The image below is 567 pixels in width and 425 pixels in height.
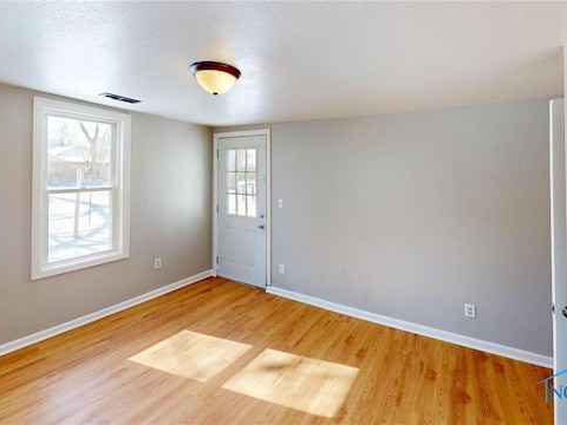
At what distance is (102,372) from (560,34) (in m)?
3.59

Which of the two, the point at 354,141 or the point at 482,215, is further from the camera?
the point at 354,141

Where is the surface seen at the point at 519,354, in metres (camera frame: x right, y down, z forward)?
(2.02, 1.22, 2.66)

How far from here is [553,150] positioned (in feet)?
5.44

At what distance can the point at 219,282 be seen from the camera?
15.0ft

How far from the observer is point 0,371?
97.3 inches

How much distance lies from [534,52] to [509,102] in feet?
3.51

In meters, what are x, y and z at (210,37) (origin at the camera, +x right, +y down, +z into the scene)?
(-0.36, -0.88, 1.61)

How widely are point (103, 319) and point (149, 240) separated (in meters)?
0.99

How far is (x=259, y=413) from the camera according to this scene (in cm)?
203

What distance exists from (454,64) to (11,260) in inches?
146

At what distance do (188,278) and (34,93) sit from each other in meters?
2.70

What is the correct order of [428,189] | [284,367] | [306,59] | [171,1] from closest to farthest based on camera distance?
[171,1]
[306,59]
[284,367]
[428,189]

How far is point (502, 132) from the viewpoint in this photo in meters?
2.70

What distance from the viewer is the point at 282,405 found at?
2.11 m

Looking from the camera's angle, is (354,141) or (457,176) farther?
(354,141)

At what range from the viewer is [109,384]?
233cm

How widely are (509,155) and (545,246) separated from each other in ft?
2.65

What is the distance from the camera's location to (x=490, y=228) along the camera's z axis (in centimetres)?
278

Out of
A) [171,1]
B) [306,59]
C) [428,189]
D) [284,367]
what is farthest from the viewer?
[428,189]

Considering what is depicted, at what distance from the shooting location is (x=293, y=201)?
157 inches

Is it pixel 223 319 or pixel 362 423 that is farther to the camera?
pixel 223 319

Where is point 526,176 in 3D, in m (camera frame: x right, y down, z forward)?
(2.04, -0.30, 2.60)
